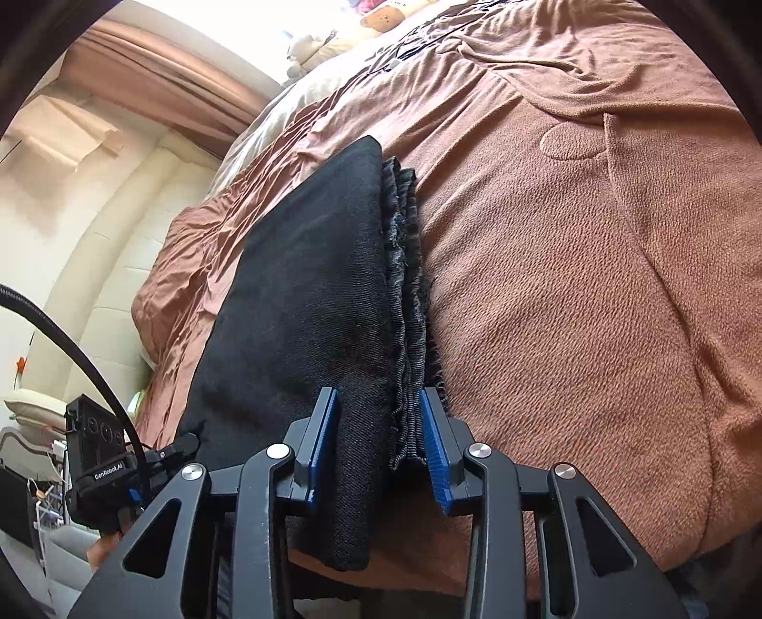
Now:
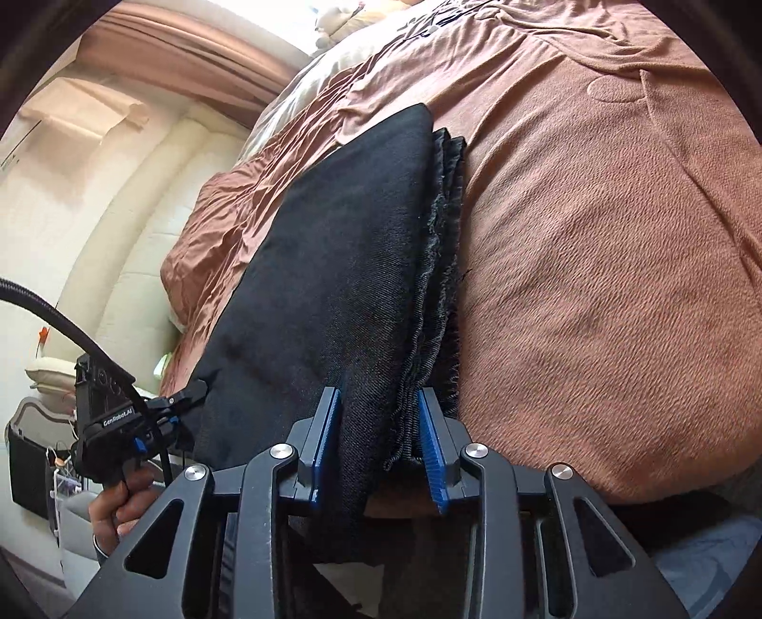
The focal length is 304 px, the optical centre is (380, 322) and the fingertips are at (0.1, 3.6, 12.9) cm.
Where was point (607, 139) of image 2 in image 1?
[554, 212]
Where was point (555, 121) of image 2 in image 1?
[498, 188]
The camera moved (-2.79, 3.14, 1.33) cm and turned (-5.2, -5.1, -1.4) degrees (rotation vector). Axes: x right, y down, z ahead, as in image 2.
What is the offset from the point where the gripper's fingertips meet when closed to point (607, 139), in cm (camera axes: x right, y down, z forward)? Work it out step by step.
Same point in image 1: (554, 212)
Lens distortion: too large to triangulate
Estimated depth ≈ 12.3 cm
Right of the camera ≈ 14.3 cm
Down from the camera ≈ -11.5 cm
From the fingertips = (right, down, depth) - fingertips = (14.3, -11.5, 12.3) - (0.1, 3.6, 12.9) = (14.2, -15.1, -0.6) cm
If I closed now, would that point be between the fingertips? no
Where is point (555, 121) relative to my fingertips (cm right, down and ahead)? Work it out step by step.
Same point in image 1: (498, 188)
Lens distortion: too large to triangulate
Estimated depth ≈ 15.5 cm
Right of the camera ≈ 12.6 cm
Down from the camera ≈ -14.5 cm
From the fingertips = (right, down, depth) - fingertips = (12.6, -14.5, 15.5) - (0.1, 3.6, 12.9) = (12.5, -18.1, 2.6) cm
If I closed now, would that point be between the fingertips? no
